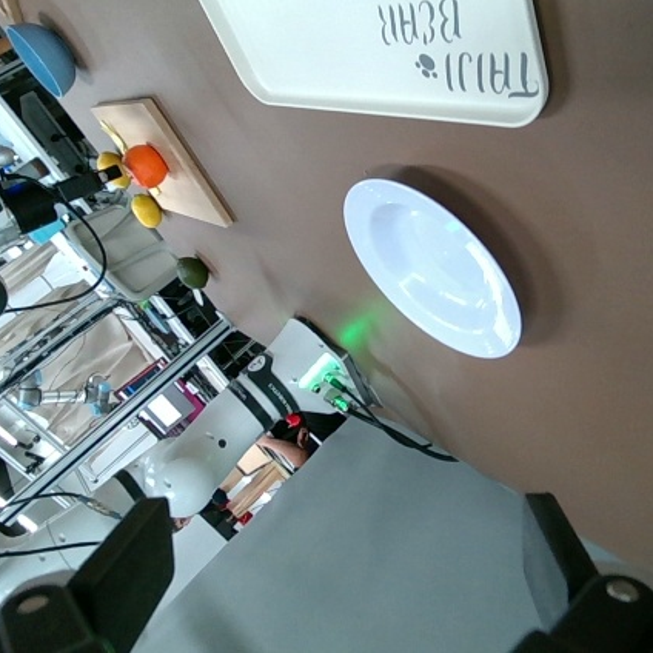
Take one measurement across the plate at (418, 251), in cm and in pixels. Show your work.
True span ≈ 21.6 cm
Edge pixels: (352, 188), (513, 349)
Span in pixels = √((513 - 352)² + (349 - 188)²) = 228 px
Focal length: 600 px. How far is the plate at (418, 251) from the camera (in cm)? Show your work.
Distance = focal length × true span / span in pixels = 600 × 21.6 / 228 = 56.8 cm
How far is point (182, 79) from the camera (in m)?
0.772
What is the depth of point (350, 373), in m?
1.104
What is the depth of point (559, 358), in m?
0.581
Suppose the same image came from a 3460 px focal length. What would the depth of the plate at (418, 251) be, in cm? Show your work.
Distance = focal length × true span / span in pixels = 3460 × 21.6 / 228 = 327.8 cm
